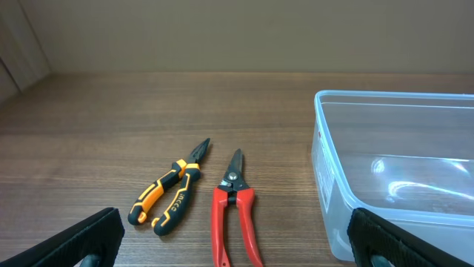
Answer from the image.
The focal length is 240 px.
The container located at x=392, y=152 is to the right of the end effector, true? Return JSON. -> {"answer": true}
Give me the range from the camera to the container located at x=392, y=152. Use m. A rough figure will do. Return JSON. -> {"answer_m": 0.34}
